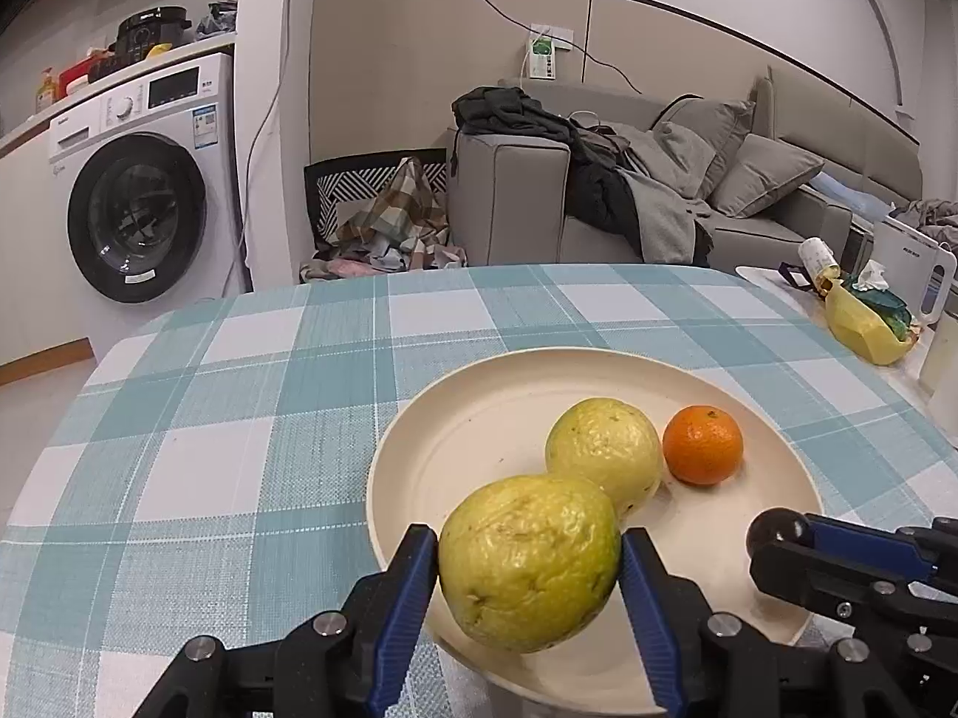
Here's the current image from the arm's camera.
### When adding a border on one side to centre the washing machine at (179,196), which side is left without a border, left or right? Format: JSON
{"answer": "right"}

### To stretch a string straight from the camera to one object, which needs the longer string, the green guava at (603,439) or the large yellow-green guava at (529,553)? Format: JSON
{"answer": "the green guava"}

